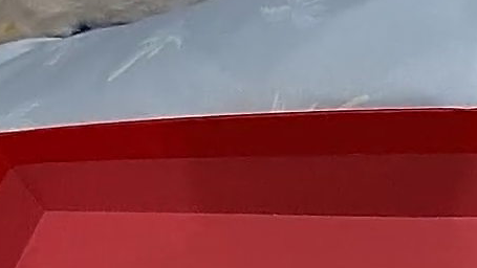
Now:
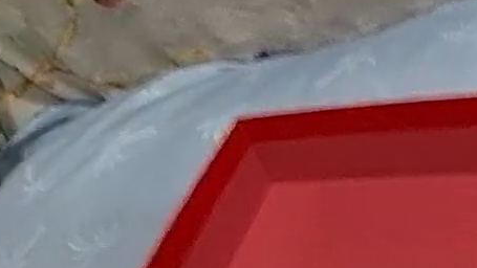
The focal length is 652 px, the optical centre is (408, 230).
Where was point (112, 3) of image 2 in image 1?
out of view
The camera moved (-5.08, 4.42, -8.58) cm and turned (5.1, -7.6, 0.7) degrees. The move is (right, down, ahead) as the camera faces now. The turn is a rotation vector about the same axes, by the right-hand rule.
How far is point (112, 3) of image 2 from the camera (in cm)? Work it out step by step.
In image 1: out of view, so can't triangulate
Depth ≈ 46.6 cm
